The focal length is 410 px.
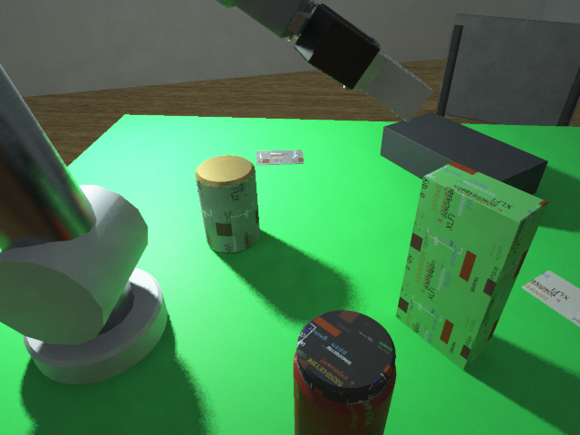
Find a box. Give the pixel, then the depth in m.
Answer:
[465,258], 0.347 m

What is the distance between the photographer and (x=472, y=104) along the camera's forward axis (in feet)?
4.743

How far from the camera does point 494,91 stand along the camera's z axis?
4.557ft

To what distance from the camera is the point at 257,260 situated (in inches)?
21.03

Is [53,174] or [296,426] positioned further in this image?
[53,174]

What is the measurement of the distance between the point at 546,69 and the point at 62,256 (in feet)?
4.737

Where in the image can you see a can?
(228, 203)

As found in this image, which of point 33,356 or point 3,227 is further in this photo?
point 33,356

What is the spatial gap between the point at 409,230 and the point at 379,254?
70 mm

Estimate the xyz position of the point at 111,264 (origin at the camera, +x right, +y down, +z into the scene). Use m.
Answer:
(-0.157, 0.041, 0.363)

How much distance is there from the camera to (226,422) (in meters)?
0.364

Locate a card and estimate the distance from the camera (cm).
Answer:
[279,157], 75.8 cm

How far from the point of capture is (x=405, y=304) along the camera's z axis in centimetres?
43.4

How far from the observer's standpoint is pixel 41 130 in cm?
33.4

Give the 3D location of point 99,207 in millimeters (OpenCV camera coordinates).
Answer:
(-177, -10, 385)

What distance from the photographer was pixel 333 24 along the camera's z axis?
0.223 metres

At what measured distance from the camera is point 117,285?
37.0 centimetres

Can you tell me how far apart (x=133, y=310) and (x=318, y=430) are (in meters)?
0.244

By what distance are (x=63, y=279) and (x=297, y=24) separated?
0.844 ft

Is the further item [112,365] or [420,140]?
[420,140]
